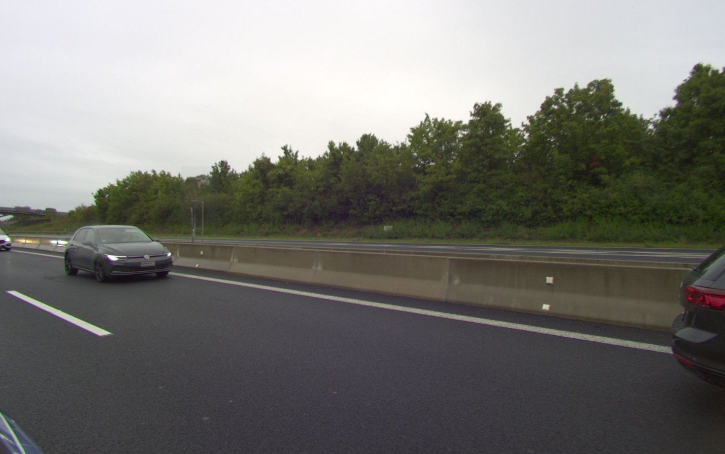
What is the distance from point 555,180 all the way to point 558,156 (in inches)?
75.5

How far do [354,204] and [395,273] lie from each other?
34.6 metres

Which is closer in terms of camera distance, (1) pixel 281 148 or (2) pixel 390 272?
(2) pixel 390 272

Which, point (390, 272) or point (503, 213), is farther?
point (503, 213)

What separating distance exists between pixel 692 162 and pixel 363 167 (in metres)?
25.7

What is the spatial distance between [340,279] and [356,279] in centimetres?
44

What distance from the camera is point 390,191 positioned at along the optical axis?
4332cm

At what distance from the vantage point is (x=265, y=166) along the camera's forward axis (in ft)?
176

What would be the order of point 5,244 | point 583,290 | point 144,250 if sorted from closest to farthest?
point 583,290, point 144,250, point 5,244

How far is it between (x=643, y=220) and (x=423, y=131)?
65.8 ft

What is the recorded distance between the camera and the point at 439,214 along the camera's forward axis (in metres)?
38.3

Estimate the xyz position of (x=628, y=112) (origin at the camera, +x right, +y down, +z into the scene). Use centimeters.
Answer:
(2389, -997, 3894)

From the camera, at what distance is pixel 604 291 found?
20.6 ft

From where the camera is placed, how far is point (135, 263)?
1124 centimetres

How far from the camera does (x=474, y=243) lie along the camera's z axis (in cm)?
3119

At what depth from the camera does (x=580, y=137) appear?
36.5 meters

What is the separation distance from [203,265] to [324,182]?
35.6 meters

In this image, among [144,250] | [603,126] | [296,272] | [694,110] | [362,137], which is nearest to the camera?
[296,272]

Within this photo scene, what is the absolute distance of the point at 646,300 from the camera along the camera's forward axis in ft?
19.6

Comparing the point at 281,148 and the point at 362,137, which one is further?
the point at 281,148

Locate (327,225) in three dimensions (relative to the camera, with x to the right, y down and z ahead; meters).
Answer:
(-3.86, -0.16, 45.50)

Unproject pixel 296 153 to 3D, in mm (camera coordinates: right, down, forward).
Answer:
(-8644, -9375, 55248)

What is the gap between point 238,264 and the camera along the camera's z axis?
12.1m
